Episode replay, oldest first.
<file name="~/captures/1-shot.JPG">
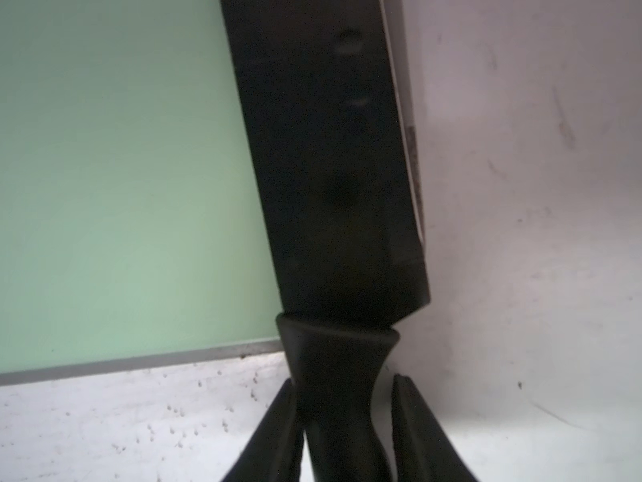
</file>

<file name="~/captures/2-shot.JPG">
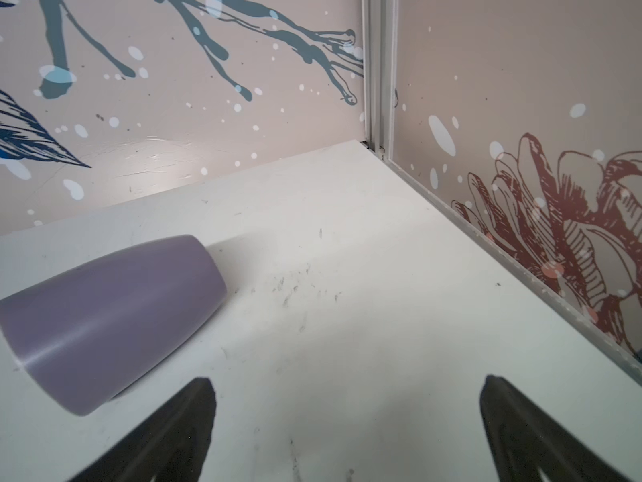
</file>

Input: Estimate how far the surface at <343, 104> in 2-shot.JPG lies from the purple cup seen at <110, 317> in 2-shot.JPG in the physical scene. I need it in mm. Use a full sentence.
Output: Measured point to point, the purple cup seen at <110, 317> in 2-shot.JPG and the surface at <343, 104> in 2-shot.JPG are 406 mm apart.
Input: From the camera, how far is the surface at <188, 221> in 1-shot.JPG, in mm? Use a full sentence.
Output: Along the camera's viewing axis, the surface at <188, 221> in 1-shot.JPG is 92 mm out.
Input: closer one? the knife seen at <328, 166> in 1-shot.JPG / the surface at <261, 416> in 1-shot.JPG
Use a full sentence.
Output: Checking the knife seen at <328, 166> in 1-shot.JPG against the surface at <261, 416> in 1-shot.JPG, the one with less depth is the knife seen at <328, 166> in 1-shot.JPG.
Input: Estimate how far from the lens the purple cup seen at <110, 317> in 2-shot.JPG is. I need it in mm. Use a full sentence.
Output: The purple cup seen at <110, 317> in 2-shot.JPG has a depth from the camera of 181 mm.
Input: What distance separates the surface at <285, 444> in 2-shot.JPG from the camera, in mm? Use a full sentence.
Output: The surface at <285, 444> in 2-shot.JPG is at a depth of 170 mm.
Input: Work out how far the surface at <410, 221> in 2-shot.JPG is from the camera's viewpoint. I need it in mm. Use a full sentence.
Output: Along the camera's viewing axis, the surface at <410, 221> in 2-shot.JPG is 319 mm out.
